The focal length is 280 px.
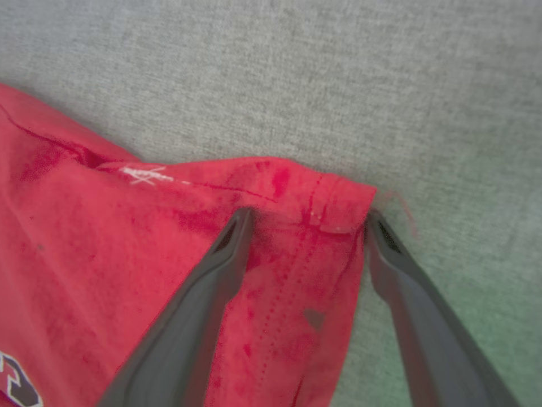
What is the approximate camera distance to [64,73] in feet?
0.409

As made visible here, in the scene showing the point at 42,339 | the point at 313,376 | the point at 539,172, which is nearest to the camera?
the point at 539,172

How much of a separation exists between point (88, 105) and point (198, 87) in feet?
0.172

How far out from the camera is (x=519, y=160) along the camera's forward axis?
0.072 m

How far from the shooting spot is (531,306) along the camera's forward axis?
7.6 centimetres

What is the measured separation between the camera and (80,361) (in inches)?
5.22

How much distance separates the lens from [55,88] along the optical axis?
0.128 metres

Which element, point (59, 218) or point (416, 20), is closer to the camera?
point (416, 20)

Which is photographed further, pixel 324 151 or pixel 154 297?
pixel 154 297

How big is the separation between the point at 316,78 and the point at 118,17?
8.5 centimetres

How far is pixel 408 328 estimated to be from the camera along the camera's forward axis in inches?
2.49

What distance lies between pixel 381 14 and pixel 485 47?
0.108 ft

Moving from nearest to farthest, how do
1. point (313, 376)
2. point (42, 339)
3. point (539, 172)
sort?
point (539, 172)
point (313, 376)
point (42, 339)

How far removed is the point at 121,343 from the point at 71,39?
0.130m

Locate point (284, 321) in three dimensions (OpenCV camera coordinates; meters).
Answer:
(0.005, 0.041, 0.097)

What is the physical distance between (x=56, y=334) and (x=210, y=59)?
13.7 cm

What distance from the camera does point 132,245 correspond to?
113mm

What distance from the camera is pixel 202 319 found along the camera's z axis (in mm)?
69

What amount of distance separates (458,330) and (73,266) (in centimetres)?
13.8

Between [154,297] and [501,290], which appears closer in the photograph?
[501,290]

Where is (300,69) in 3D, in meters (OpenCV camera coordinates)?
(0.010, -0.045, 0.091)

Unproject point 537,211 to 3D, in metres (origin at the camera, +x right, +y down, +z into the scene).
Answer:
(0.080, 0.003, 0.072)

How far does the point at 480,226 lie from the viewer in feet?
0.256
